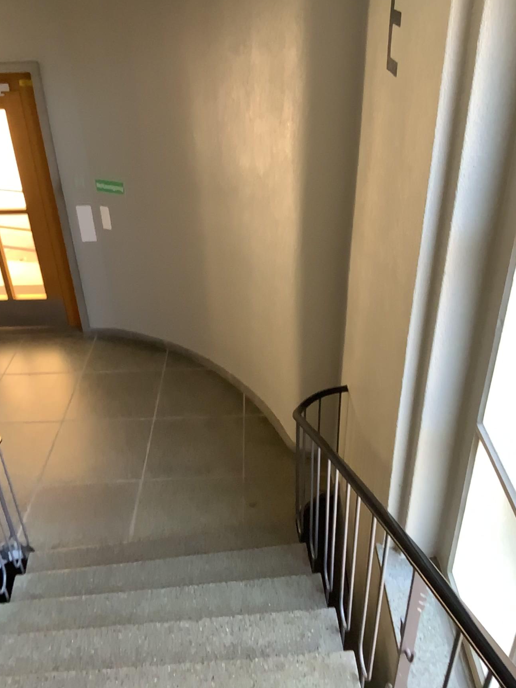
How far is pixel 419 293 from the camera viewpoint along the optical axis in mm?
2326

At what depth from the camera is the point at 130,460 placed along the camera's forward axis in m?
4.73

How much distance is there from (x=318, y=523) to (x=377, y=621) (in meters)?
1.20

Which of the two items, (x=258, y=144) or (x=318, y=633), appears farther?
(x=258, y=144)

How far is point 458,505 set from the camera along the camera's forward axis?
2616 mm

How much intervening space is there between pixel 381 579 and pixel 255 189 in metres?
2.75

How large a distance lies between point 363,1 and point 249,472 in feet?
10.0

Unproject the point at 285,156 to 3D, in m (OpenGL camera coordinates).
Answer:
(0.16, 1.11, -3.76)

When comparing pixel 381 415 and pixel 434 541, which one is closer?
pixel 434 541

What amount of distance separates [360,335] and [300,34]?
5.25 ft

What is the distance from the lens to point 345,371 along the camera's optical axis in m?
3.59

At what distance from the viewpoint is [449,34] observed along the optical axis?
1.88 metres

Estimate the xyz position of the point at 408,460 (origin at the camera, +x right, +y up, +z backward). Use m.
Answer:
(0.63, -0.49, -2.69)

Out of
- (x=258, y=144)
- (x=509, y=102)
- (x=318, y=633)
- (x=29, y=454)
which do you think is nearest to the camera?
(x=509, y=102)

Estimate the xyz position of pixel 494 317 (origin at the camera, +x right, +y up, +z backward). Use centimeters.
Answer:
(79, 9, -214)

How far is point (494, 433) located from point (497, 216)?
78 cm

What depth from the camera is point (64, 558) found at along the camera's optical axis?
3635mm

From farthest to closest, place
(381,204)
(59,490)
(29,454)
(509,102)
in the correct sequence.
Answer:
(29,454) → (59,490) → (381,204) → (509,102)

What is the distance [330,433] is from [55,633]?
1927 mm

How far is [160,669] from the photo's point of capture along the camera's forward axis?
2.54 metres

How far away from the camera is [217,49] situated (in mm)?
4079

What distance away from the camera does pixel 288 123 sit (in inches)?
143

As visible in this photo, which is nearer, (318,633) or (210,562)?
(318,633)
